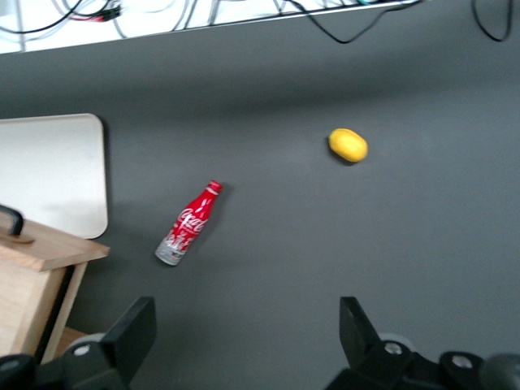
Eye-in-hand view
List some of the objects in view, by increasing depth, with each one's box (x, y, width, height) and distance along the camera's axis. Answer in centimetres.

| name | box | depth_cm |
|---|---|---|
| wooden box | [0, 213, 109, 149] | 35.0 |
| red coca-cola bottle | [155, 180, 67, 86] | 62.6 |
| yellow lemon | [328, 128, 40, 34] | 63.3 |
| white tray | [0, 114, 107, 125] | 67.5 |

